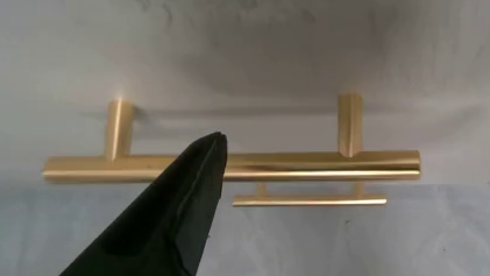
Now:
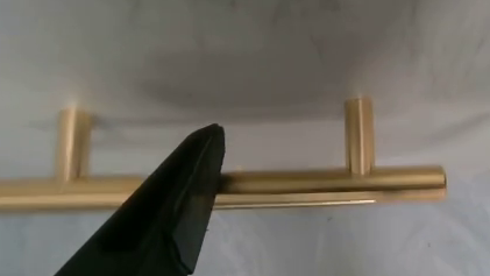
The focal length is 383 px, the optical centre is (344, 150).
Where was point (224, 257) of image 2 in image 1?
[246, 255]
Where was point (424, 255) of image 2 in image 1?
[439, 260]
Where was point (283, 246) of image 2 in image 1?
[302, 246]
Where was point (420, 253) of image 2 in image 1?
[435, 257]
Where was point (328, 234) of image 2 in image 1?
[346, 236]
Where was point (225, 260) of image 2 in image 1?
[247, 257]
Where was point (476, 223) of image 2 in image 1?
out of view
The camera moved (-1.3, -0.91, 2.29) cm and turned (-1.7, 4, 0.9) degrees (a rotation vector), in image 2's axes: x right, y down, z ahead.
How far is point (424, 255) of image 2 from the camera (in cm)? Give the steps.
In image 1: (439, 260)
Lens distortion: small
With the camera's turn undone = (439, 260) rotated by (1.7, -4, -0.9) degrees = (412, 245)
Parallax in x = 412 − 424 = -12 px
Pixels from centre = 412 − 344 = 68 px
Depth = (focal length × move right − pixels from centre × move ahead) / parallax = (383 × (-1.3) − 68 × 2.29) / (-12) = (-497.9 − 155.72) / (-12) = -653.62 / (-12) = 54.5 cm
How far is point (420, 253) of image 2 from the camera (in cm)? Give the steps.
In image 1: (435, 257)
Lens distortion: small
With the camera's turn undone = (435, 257) rotated by (1.7, -4, -0.9) degrees = (408, 242)
Parallax in x = 408 − 420 = -12 px
Pixels from centre = 408 − 344 = 64 px
Depth = (focal length × move right − pixels from centre × move ahead) / parallax = (383 × (-1.3) − 64 × 2.29) / (-12) = (-497.9 − 146.56) / (-12) = -644.46 / (-12) = 53.7 cm
